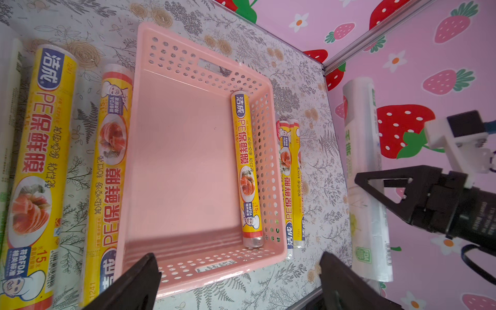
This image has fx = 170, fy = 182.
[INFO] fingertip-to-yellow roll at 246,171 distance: 25.4 cm
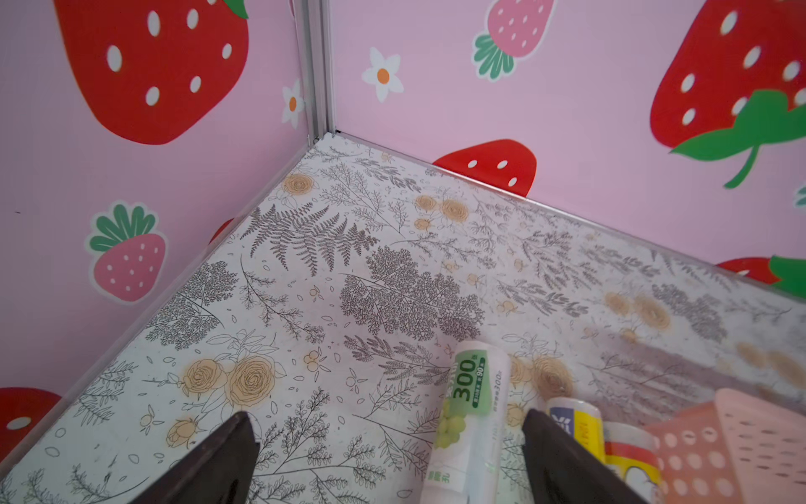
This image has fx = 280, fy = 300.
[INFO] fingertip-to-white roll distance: 13.8 cm
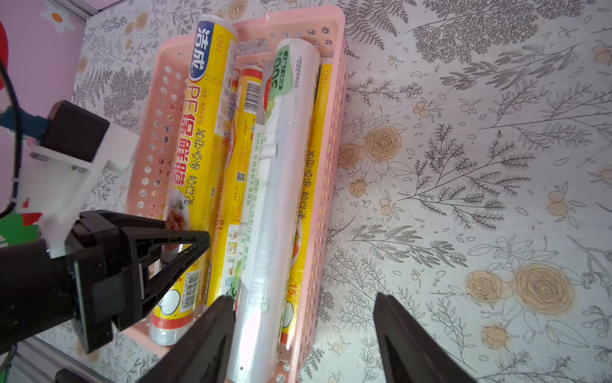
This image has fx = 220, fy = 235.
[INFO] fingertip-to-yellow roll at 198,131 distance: 19.7 cm
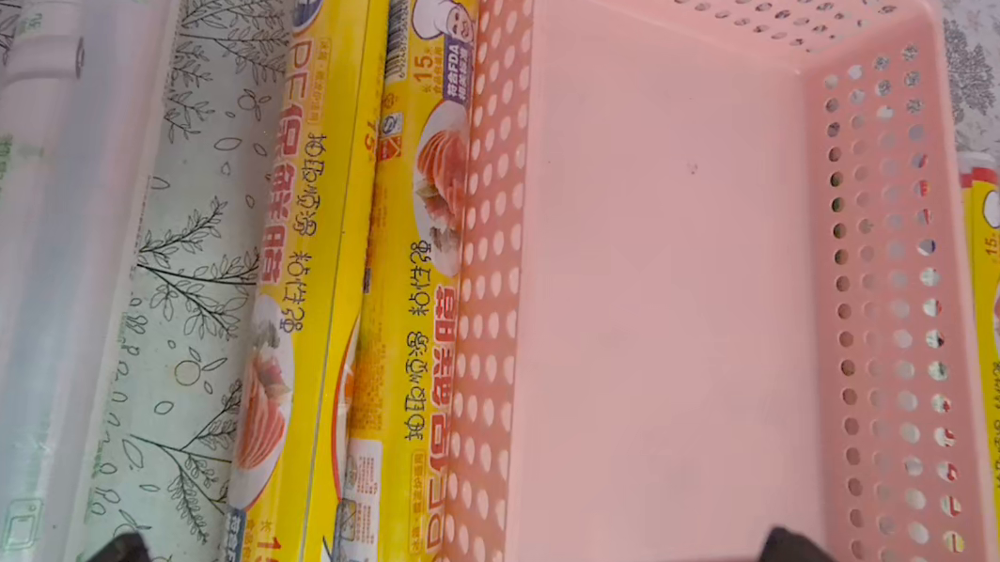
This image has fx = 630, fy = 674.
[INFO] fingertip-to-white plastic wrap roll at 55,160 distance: 17.4 cm
